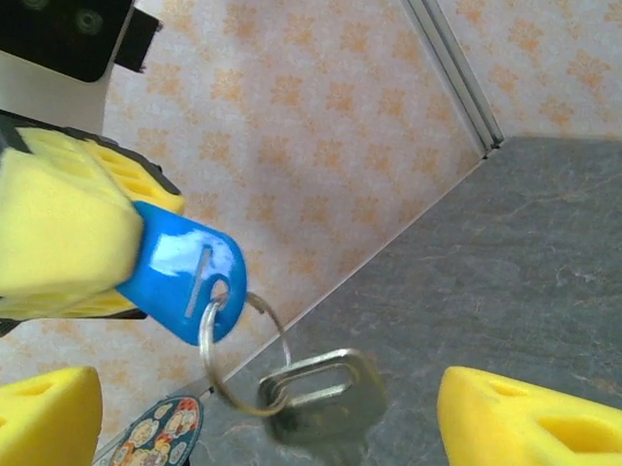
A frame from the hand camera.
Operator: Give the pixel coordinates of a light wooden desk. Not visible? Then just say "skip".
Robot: skip
